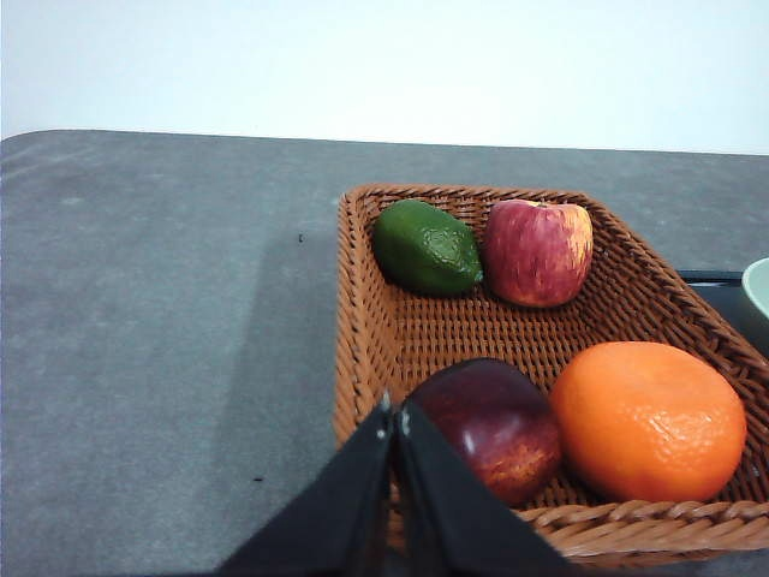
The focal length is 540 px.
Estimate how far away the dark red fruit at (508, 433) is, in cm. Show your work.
Physical span ≈ 5.6 cm
Endpoints: (451, 367), (548, 480)
Span in pixels = sqrt((548 - 451)^2 + (480 - 367)^2) = 149 px
Distance = focal length * physical span / span in pixels = 540 * 5.6 / 149 = 20.3 cm
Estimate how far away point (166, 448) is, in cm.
26.7
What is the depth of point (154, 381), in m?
0.307
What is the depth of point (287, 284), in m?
0.404
